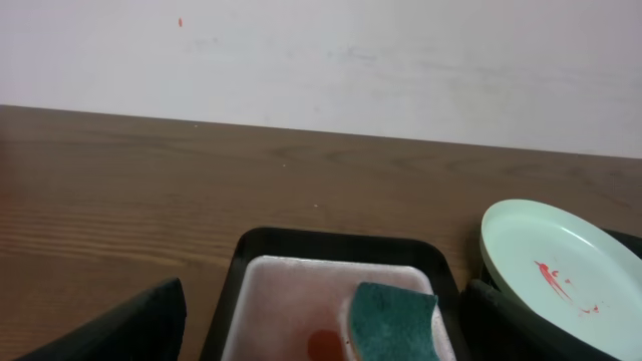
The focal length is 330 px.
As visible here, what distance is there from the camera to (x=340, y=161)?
51.2cm

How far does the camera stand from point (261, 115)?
0.580m

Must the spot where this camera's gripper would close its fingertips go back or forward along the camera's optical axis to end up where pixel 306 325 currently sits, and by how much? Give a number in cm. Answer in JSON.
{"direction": "forward", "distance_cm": 16.6}

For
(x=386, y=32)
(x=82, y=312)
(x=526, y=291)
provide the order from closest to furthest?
(x=82, y=312) < (x=526, y=291) < (x=386, y=32)

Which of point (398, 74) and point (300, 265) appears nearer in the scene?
point (300, 265)

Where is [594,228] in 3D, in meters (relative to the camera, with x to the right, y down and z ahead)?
(0.304, 0.053, 0.361)

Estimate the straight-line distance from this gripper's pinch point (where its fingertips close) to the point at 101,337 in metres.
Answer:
0.054

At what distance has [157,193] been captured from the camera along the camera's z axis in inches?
15.58

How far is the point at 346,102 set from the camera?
0.572 metres

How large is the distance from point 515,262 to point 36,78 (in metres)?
0.744

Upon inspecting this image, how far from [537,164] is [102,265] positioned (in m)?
0.659

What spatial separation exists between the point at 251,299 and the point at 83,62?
19.78 inches

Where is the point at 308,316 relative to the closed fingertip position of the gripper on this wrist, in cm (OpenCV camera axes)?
(-1.1, 7.8, 17.3)

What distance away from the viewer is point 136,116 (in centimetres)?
57.3

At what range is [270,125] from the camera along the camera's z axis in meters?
0.591

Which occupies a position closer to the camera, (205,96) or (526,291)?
(526,291)

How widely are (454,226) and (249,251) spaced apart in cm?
25.1

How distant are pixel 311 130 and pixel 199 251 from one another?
335mm

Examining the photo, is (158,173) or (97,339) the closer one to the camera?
(97,339)

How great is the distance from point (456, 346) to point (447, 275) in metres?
0.066

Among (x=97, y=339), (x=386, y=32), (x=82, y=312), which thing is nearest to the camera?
(x=97, y=339)

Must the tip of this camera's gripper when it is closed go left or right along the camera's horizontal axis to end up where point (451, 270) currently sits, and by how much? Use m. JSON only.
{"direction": "right", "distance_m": 0.134}

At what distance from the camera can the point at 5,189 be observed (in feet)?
1.221

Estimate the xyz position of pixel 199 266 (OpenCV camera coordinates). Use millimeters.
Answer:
(-117, 80, 307)

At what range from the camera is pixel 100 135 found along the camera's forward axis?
1.649 ft

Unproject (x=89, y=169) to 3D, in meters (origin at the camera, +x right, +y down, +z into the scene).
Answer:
(-0.305, -0.014, 0.421)

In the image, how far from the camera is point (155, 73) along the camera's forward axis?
53.5 cm
